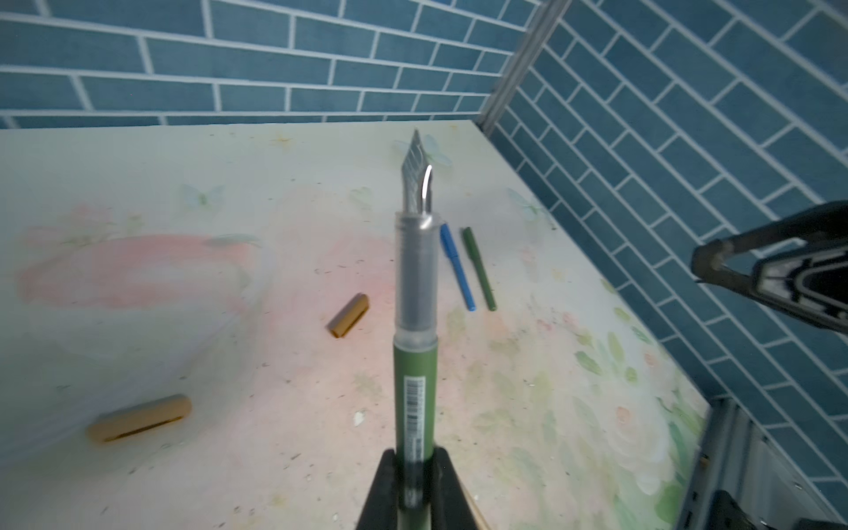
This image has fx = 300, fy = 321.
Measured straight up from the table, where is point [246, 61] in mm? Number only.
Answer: 73
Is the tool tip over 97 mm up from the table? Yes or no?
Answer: yes
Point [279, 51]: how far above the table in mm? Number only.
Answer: 87
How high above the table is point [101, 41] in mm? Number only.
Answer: 78
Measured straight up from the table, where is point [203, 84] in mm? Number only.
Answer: 44
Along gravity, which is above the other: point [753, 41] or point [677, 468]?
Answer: point [753, 41]
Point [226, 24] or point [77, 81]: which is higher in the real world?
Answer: point [226, 24]
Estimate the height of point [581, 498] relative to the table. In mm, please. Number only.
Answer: 0
